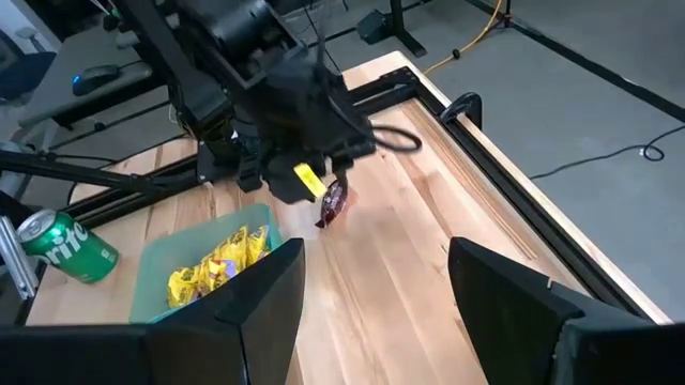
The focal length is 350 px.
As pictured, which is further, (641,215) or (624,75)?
(624,75)

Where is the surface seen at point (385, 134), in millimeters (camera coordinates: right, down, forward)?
(64, -102, 611)

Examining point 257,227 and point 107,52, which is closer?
point 257,227

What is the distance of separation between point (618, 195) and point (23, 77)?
12.099 feet

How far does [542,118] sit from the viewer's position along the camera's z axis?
5.617ft

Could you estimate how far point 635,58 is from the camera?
1832 millimetres

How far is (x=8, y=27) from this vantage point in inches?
101.22

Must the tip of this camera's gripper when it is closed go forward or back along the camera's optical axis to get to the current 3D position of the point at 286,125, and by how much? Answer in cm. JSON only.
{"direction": "forward", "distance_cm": 21.6}

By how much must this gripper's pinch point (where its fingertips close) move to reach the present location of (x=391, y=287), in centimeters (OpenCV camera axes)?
(4.1, 9.7, 31.5)

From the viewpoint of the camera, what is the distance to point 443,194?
495mm

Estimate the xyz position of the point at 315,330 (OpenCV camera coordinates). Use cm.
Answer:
(-4.0, 16.5, 41.1)

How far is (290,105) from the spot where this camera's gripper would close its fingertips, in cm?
22.4

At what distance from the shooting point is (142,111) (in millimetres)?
2766

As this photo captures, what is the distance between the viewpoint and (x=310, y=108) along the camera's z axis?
0.30 meters

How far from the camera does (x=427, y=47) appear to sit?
7.815 ft

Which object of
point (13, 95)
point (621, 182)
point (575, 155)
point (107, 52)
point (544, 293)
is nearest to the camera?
point (544, 293)

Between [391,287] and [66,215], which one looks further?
[66,215]

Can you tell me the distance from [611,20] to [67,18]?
413.4cm

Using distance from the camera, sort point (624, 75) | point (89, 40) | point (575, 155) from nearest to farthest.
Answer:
1. point (89, 40)
2. point (575, 155)
3. point (624, 75)

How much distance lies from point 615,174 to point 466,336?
1447 millimetres

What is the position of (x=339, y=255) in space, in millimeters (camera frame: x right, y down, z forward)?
(-13, 85, 472)

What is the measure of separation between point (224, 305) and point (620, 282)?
1.386ft

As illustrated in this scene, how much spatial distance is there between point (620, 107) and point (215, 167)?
1872 mm

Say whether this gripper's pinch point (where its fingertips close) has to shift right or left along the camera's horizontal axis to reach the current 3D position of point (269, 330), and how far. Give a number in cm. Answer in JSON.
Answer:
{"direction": "left", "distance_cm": 2.7}

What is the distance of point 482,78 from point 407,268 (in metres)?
1.90

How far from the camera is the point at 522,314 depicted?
0.07 m

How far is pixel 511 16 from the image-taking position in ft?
7.61
